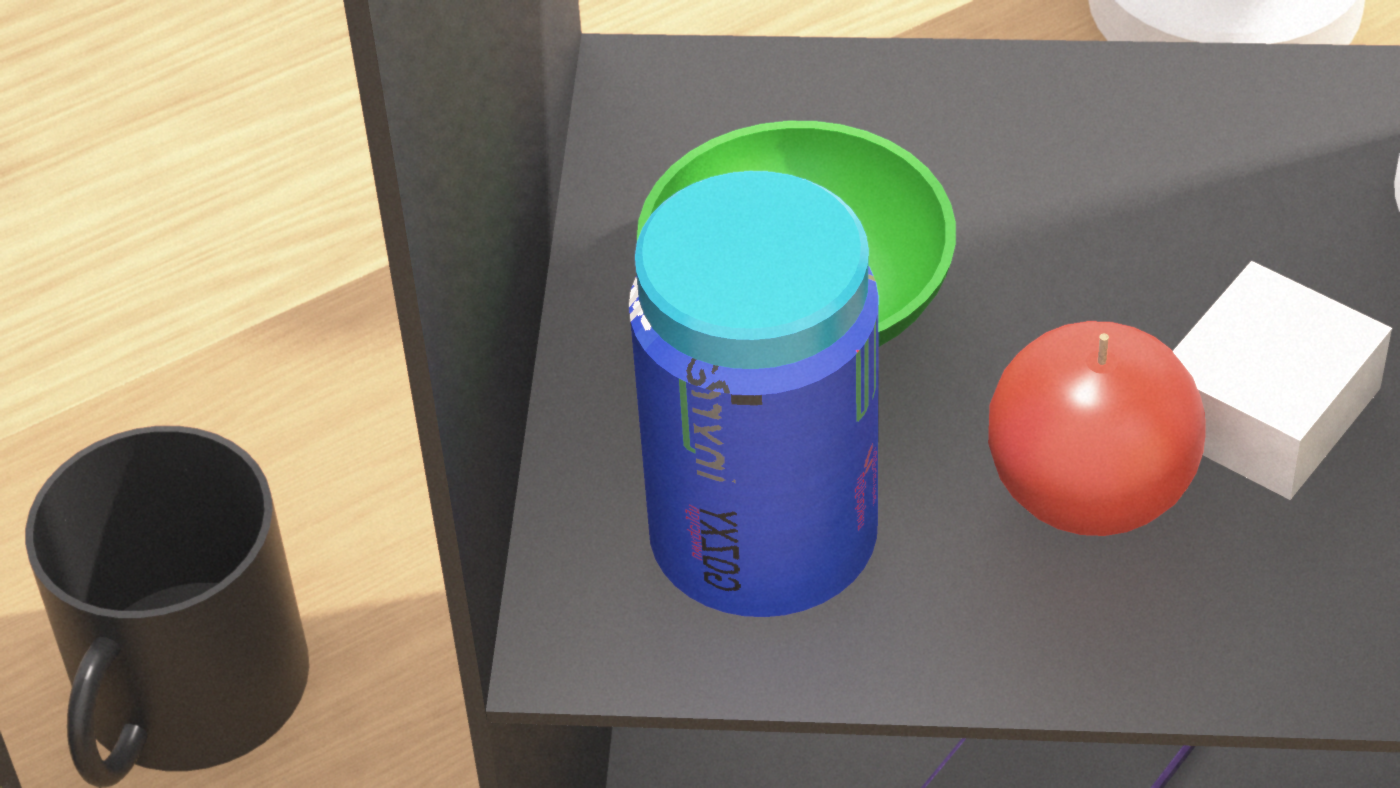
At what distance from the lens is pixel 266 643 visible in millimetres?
1133

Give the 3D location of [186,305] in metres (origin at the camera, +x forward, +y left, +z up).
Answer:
(2.206, 0.376, 0.065)

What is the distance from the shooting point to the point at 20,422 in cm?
213.7

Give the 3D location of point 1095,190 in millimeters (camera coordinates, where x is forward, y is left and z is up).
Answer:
(945, -124, 64)

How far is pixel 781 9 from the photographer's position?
2.392m

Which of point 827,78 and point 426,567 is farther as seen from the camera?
point 426,567

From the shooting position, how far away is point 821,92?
980 millimetres

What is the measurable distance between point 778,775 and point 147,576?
0.268m

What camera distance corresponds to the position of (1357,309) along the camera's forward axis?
2.976ft

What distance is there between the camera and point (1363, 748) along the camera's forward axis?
2.649 ft

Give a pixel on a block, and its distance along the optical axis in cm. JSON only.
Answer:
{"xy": [1281, 376], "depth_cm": 85.6}

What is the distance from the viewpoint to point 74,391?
2.154 meters

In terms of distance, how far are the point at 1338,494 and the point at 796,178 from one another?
0.637 ft

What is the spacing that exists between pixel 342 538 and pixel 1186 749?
1.154ft

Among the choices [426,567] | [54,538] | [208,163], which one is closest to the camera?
[54,538]

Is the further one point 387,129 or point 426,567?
point 426,567

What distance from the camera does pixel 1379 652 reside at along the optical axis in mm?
823

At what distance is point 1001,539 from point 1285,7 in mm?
585
